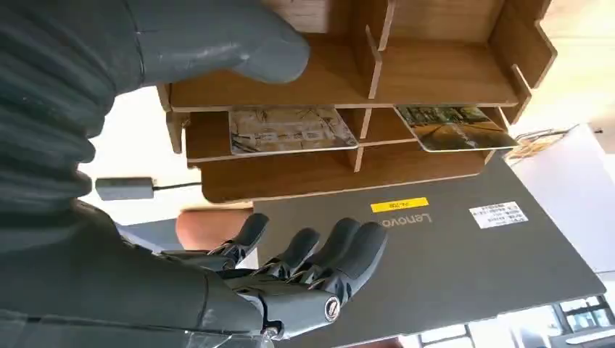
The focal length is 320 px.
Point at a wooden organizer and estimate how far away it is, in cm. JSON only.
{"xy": [417, 52], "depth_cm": 19.5}
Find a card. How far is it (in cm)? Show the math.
Position in the image: (270, 130)
Opposite edges: (230, 133), (347, 127)
Apparent size = sqrt((347 - 230)^2 + (133 - 127)^2) = 117 px
True size ≈ 5.4 cm
Distance = focal length * true size / apparent size = 320 * 5.4 / 117 = 14.8 cm
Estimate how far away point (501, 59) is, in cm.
20.1
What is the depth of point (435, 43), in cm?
20.3
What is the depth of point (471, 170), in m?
0.218
